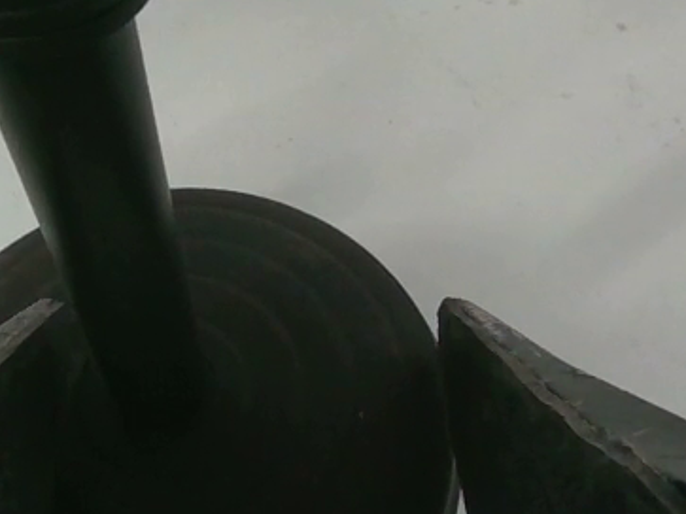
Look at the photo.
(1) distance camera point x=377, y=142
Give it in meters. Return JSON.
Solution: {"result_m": 0.309}
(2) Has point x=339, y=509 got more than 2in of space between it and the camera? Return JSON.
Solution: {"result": true}
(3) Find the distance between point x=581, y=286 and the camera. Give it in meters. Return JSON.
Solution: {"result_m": 0.282}
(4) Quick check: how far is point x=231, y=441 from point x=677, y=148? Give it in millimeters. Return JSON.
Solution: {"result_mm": 251}
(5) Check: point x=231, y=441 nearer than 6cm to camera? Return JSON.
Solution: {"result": false}
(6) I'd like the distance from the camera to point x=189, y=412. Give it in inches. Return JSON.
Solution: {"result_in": 5.2}
